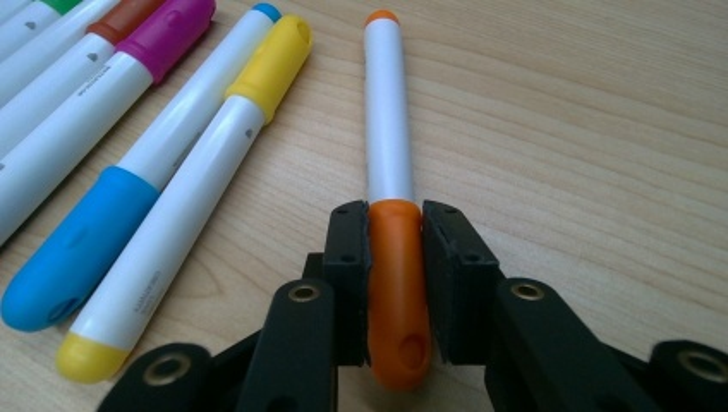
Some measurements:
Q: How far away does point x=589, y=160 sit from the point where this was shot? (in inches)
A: 5.2 in
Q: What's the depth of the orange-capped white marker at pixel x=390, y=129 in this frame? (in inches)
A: 4.4 in
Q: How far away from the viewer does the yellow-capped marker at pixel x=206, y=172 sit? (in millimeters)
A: 115 mm
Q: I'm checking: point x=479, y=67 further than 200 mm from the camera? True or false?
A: False
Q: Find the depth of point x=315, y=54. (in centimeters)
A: 15.7 cm
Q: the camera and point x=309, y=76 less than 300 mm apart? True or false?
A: True
